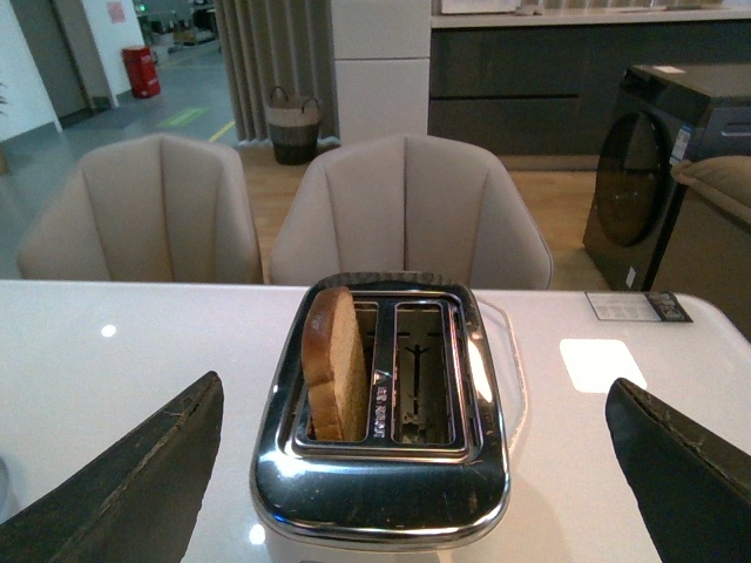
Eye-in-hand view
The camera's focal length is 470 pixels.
gripper centering move for the toaster located at column 381, row 470 = 0.2 inches to the left, 6.0 inches down
remaining stroke from the jaw tips to the toaster located at column 381, row 470 = 4.0 inches
the bread located at column 331, row 363 from gripper fingertips = 7.7 inches
